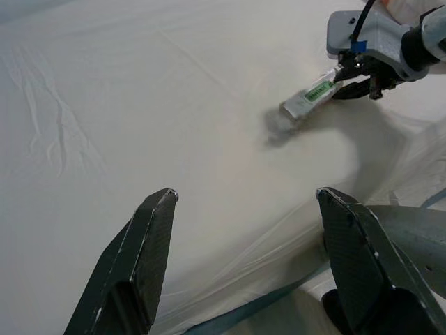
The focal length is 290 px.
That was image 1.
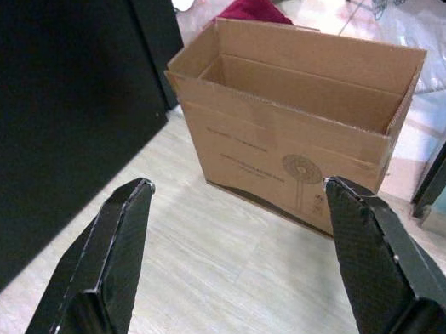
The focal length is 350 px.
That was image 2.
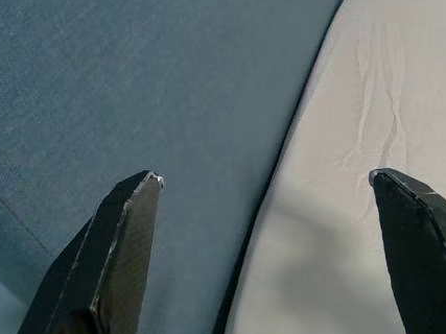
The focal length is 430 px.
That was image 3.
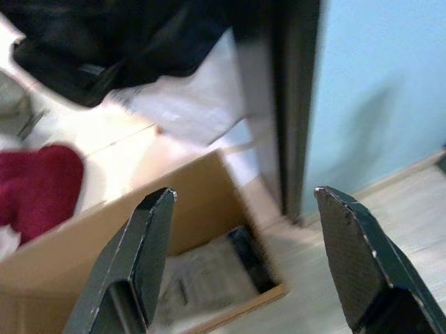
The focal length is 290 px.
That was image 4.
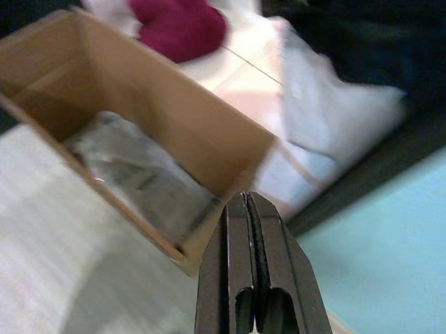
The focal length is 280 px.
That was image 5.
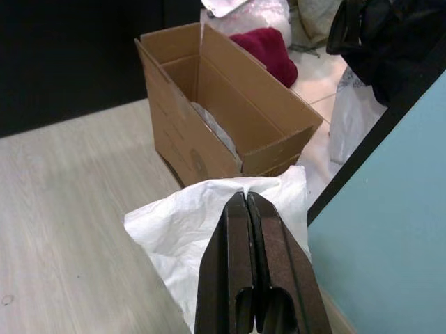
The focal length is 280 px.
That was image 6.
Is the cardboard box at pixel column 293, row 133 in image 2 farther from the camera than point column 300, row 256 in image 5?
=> yep
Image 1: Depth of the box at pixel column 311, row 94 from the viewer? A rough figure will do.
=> approx. 40cm
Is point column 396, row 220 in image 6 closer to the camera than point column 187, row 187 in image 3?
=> nope
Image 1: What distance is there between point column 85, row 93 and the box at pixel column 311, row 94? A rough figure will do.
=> approx. 38cm
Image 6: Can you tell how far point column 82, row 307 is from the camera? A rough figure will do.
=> approx. 64cm
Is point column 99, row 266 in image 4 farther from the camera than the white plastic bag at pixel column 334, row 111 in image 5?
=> nope
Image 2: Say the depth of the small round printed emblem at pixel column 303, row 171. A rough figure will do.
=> approx. 66cm
